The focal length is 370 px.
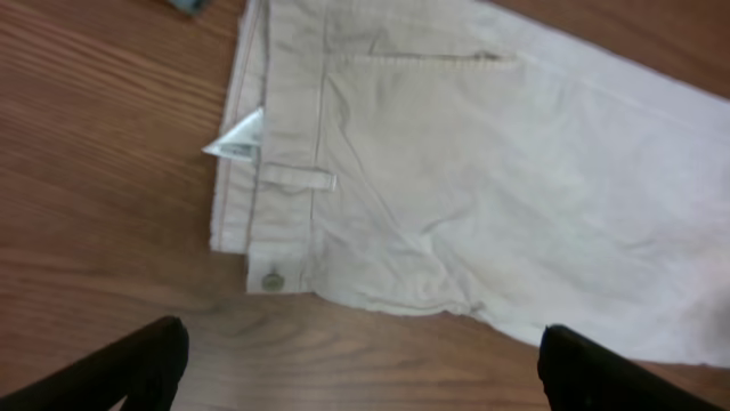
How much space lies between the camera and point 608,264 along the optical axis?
36.7cm

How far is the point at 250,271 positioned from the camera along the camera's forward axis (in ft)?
0.855

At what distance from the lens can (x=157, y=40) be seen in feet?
0.925

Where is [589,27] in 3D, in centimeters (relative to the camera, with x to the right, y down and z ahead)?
(21.7, -17.4, 35.8)

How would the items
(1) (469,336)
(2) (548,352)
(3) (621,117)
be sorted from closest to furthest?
(2) (548,352)
(1) (469,336)
(3) (621,117)

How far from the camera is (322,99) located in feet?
0.907

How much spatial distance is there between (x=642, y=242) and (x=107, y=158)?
1.615 feet

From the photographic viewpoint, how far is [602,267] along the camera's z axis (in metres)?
0.366

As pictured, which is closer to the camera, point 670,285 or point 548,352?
point 548,352

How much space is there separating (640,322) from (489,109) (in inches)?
10.65

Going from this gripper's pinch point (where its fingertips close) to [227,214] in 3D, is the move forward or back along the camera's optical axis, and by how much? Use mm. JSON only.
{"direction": "forward", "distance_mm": 160}

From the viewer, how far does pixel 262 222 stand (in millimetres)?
254

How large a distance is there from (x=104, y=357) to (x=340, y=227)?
202 millimetres

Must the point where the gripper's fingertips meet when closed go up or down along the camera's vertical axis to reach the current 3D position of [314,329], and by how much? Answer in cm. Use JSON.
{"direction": "down", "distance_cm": 6.8}

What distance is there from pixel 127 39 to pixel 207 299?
0.208m

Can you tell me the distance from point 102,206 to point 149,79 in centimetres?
10.3

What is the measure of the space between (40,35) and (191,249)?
0.187 m

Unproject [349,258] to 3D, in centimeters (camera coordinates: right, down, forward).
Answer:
(-1.2, 3.8, 27.2)

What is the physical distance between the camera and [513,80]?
34.0 cm

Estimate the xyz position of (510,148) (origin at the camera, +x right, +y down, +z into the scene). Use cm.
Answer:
(13.3, -5.3, 34.2)

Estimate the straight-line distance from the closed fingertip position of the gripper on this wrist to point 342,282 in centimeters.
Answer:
18.3

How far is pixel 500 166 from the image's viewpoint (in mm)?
339

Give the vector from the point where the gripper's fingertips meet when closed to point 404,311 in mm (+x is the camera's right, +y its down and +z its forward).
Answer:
(31, 48, 195)

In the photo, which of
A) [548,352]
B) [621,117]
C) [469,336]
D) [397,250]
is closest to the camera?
[548,352]

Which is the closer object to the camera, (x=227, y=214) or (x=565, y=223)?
(x=227, y=214)

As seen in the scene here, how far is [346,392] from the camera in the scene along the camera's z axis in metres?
0.314

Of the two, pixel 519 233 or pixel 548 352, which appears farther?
pixel 519 233
